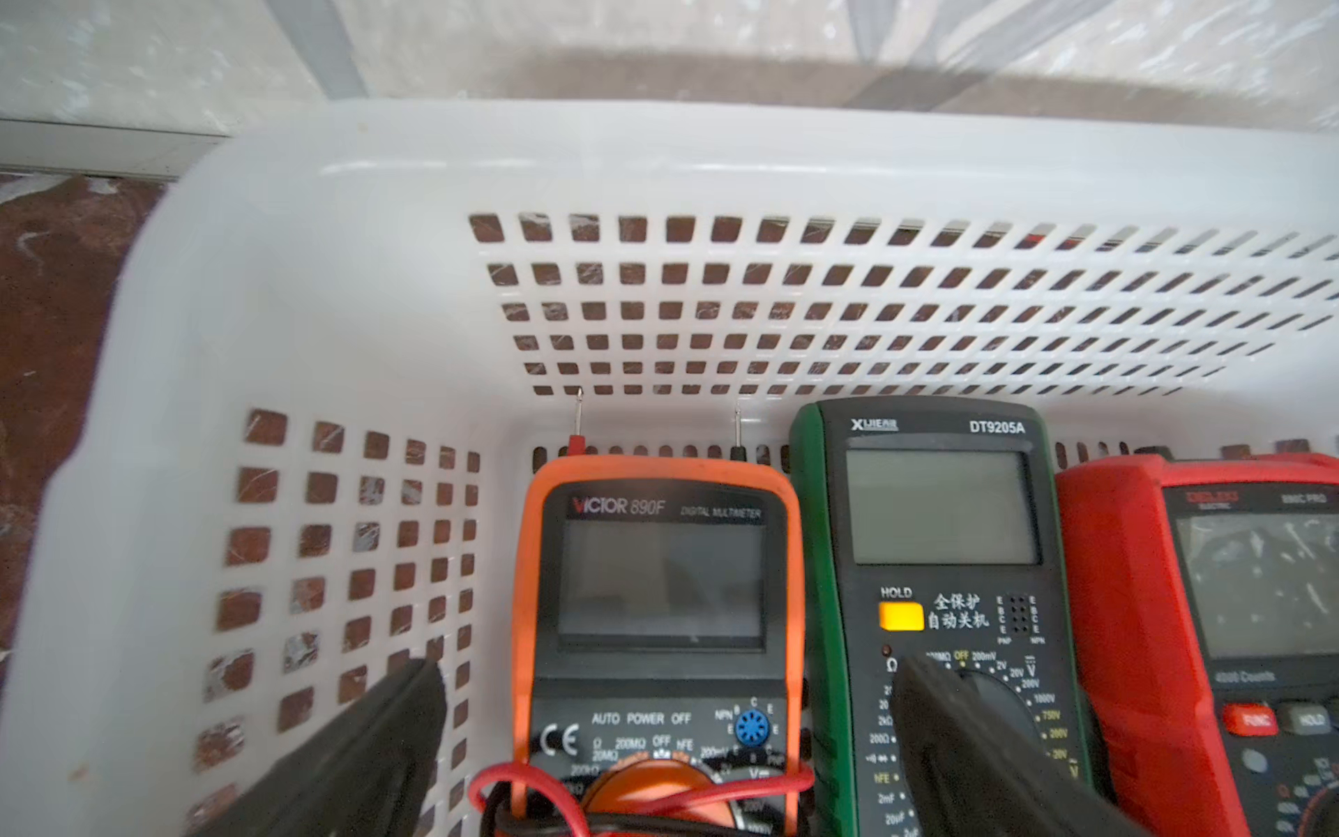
If someone pokes the left side of the orange-and-black multimeter at pixel [657, 605] from the camera's perspective, does it slide closer or farther with respect to the dark green multimeter at pixel [923, 478]? Answer: closer
Turning the picture 90 degrees clockwise into portrait, which half would hold the dark green multimeter at pixel [923, 478], the top or bottom? Answer: bottom
